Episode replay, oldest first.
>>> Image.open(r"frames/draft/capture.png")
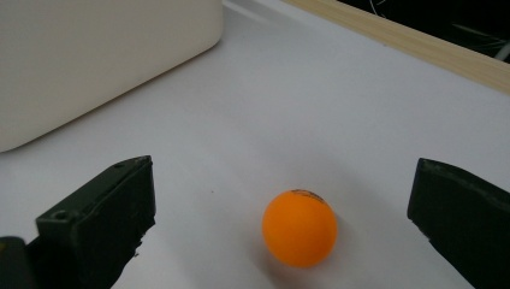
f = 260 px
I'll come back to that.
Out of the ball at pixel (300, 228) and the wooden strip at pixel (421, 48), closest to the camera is the ball.
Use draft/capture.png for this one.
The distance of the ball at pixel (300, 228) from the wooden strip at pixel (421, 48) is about 29.9 cm.
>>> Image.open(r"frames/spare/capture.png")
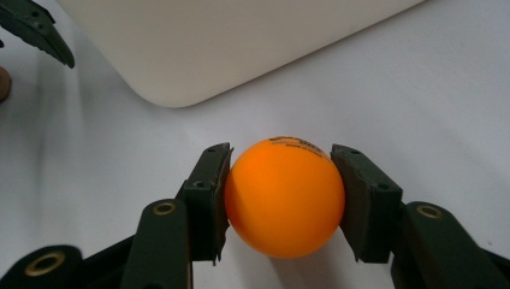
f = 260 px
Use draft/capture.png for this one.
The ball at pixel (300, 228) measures 3.8 cm across.
